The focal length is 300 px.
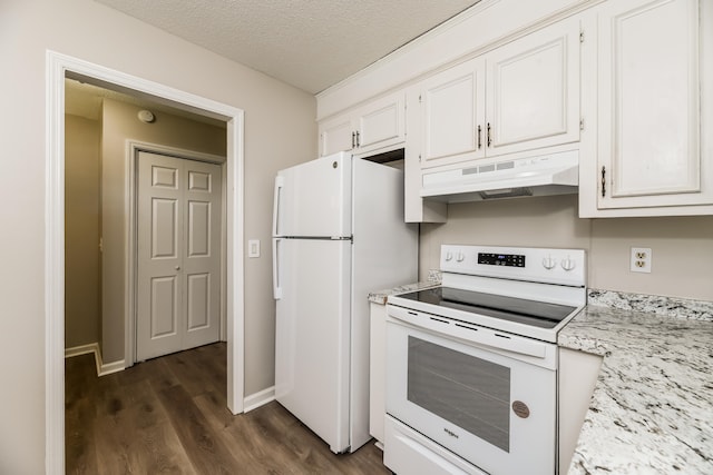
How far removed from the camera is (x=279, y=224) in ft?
6.99

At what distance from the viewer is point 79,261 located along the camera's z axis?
3129 mm

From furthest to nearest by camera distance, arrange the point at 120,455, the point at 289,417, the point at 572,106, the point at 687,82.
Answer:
the point at 289,417, the point at 120,455, the point at 572,106, the point at 687,82

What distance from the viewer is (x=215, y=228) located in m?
3.44

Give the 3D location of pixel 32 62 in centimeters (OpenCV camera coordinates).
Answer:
(-154, -83, 142)

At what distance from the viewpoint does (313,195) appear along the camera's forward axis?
1.86 metres

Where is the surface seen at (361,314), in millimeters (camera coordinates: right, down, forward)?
(30, 457, 1780)

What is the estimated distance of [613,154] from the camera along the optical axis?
4.02 ft

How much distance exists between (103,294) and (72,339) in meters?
0.94

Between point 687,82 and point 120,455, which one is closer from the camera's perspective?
point 687,82

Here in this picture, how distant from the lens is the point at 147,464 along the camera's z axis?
163 centimetres

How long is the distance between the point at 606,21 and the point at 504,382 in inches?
60.1

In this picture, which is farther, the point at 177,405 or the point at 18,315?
the point at 177,405

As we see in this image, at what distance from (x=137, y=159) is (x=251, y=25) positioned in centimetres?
194

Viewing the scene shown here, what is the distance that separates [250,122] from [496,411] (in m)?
2.29

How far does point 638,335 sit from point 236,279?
213 centimetres

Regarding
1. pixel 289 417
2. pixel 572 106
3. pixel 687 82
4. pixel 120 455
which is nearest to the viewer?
pixel 687 82

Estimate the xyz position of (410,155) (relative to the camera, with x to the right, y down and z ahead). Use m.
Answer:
(0.35, -0.53, 1.92)

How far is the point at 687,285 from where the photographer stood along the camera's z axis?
1.25 metres

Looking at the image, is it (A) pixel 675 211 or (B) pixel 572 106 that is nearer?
(A) pixel 675 211

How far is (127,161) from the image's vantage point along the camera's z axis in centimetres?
277

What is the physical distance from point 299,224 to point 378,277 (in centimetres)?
62

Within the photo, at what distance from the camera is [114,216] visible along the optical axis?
2736 millimetres
